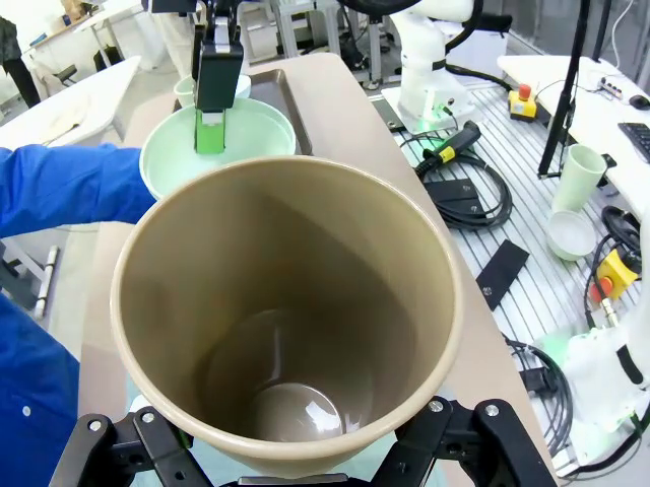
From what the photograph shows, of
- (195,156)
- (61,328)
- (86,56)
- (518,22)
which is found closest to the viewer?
(195,156)

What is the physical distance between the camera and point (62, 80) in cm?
284.9

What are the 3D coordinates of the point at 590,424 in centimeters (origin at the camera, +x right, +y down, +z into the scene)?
(43.2, 27.4, 42.1)

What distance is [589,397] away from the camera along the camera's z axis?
0.41 m

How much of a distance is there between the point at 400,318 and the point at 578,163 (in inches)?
26.07

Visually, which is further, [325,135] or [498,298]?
[325,135]

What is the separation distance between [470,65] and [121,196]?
240.7 centimetres

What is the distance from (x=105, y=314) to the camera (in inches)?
20.38

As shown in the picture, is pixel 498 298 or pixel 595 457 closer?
pixel 595 457

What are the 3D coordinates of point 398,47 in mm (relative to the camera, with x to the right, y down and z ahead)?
(721, -1817, 2878)

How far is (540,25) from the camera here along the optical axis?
262.6 centimetres

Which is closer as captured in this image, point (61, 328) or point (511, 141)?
point (511, 141)

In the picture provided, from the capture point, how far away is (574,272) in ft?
1.99

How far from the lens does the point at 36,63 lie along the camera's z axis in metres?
2.65

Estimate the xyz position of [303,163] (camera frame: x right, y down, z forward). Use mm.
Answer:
(-5, -30, 123)

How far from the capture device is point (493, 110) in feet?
3.08

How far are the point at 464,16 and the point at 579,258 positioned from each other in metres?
0.57

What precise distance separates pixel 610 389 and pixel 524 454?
0.47 metres

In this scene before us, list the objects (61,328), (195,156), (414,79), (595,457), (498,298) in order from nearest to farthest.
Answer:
(195,156), (595,457), (498,298), (414,79), (61,328)

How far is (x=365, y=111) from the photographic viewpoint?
0.74 metres

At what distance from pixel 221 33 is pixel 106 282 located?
1.628ft

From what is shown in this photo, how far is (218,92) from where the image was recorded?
0.23 m

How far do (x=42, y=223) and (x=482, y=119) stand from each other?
3.358 ft
